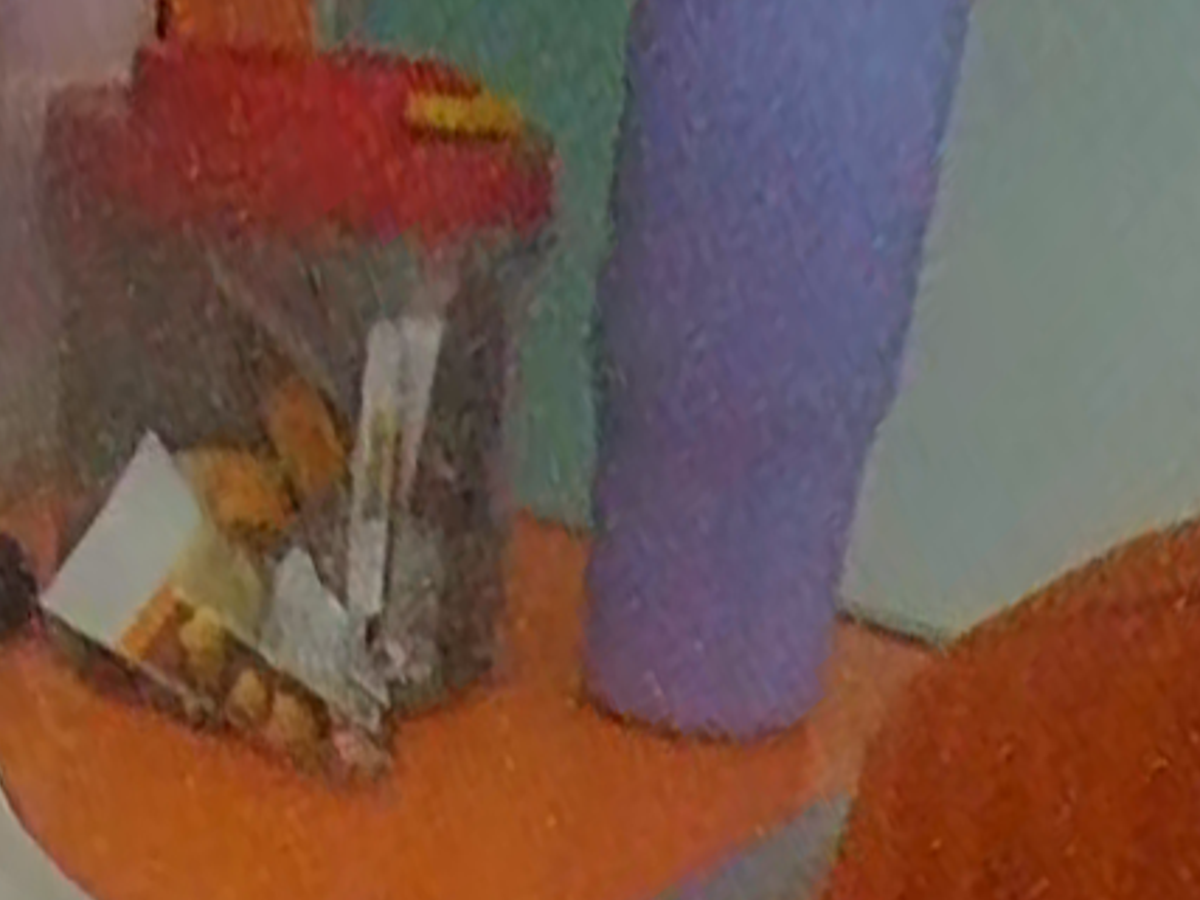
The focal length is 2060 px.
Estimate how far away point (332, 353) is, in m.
0.469
